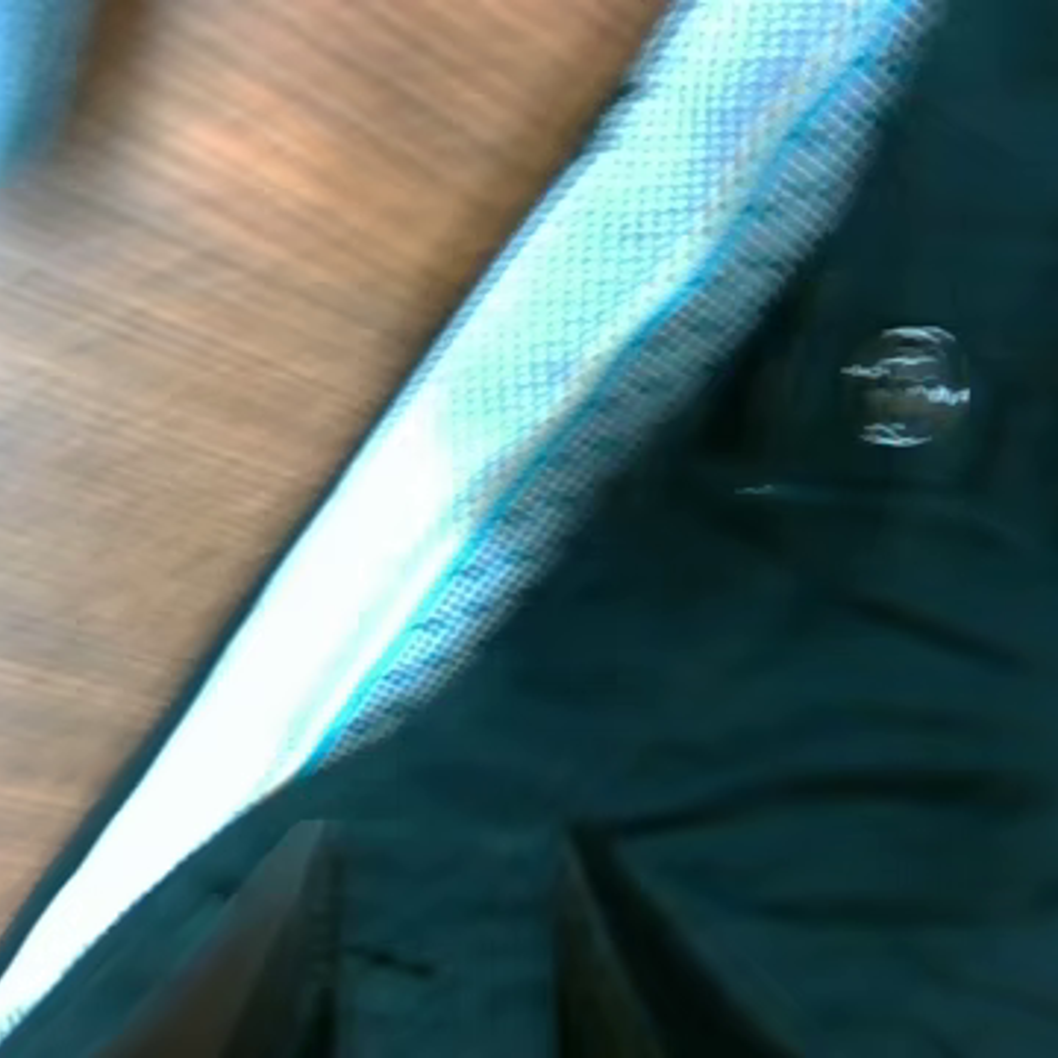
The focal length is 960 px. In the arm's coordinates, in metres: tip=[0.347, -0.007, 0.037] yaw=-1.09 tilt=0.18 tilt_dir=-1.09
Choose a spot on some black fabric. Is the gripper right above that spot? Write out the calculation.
Black fabric: at (944, 700)
Where the gripper would land: (391, 630)
Error right in the picture ≈ 0.092 m
Error up in the picture ≈ -0.022 m
Picture right, in the arm's axes = (cos(yaw), sin(yaw)) = (cos(-1.09), sin(-1.09)) = (0.462, -0.887)
Picture up, in the arm's axes = (-sin(yaw), cos(yaw)) = (0.887, 0.462)
Move = error right * picture right + error up * picture up = 0.092 * (0.462, -0.887) + (-0.022) * (0.887, 0.462) = (0.023, -0.092) m
Target = tip + move = (0.347, -0.007) + (0.023, -0.092) = (0.370, -0.099) m
Length of the move = sqrt(0.023^2 + (-0.092)^2) = 0.095 m
Lined up (within 0.02 m)? 0.095 >= 0.02, so no
